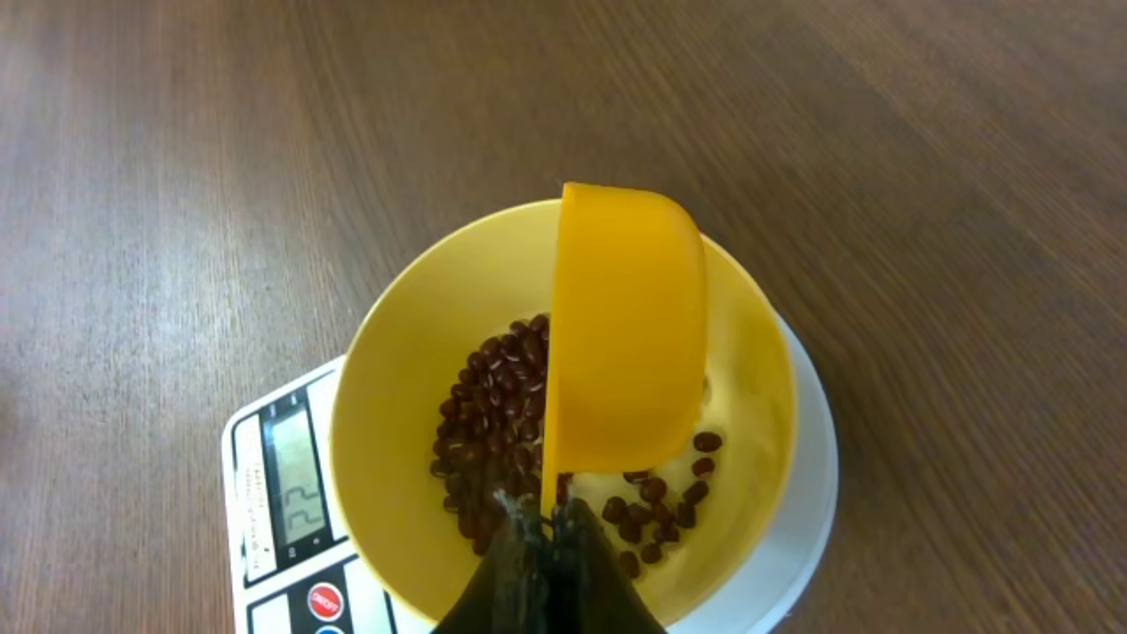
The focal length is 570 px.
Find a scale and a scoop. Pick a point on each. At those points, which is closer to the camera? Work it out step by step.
Scale: at (307, 590), depth: about 19.8 cm
Scoop: at (627, 289), depth: about 10.8 cm
Comparison: 10.8 < 19.8
Answer: scoop
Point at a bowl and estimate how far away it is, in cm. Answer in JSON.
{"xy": [476, 284], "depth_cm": 18.2}
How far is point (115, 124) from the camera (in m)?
0.385
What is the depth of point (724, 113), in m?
0.289
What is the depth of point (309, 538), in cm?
20.6
